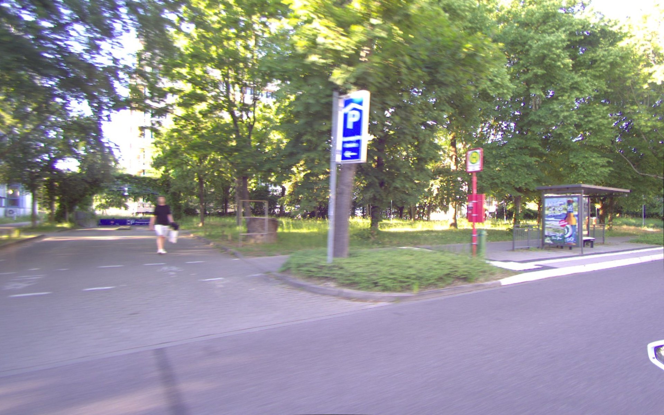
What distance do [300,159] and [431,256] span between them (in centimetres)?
763

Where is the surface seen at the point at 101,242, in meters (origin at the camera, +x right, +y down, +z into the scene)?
(-8.81, 1.17, 12.90)

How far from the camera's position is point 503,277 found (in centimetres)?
794

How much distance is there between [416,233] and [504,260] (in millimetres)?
8736

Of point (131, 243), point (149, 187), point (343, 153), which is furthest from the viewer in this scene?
point (149, 187)

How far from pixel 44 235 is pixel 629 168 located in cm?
3488

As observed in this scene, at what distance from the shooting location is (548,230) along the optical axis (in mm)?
13473

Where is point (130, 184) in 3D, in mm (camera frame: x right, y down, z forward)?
(-23377, -2869, 39070)

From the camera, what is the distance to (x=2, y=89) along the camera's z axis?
7616mm

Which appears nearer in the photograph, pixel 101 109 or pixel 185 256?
pixel 185 256

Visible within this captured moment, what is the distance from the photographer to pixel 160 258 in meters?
9.16

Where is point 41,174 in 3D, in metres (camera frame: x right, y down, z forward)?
(-18.83, -2.20, 21.87)

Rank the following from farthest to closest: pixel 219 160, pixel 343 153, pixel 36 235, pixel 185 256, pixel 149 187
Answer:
pixel 149 187 → pixel 219 160 → pixel 36 235 → pixel 185 256 → pixel 343 153

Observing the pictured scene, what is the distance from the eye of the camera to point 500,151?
18482 mm

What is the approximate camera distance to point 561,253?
36.7 ft

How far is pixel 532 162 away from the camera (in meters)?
19.6

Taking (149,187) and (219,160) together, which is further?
(149,187)

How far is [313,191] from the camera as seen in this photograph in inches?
516

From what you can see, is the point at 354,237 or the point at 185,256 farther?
the point at 354,237

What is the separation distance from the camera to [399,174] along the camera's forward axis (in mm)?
13221

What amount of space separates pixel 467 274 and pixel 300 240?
7.32 metres

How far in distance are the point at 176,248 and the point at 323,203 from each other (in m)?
33.6

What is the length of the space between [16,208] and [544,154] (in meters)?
50.3
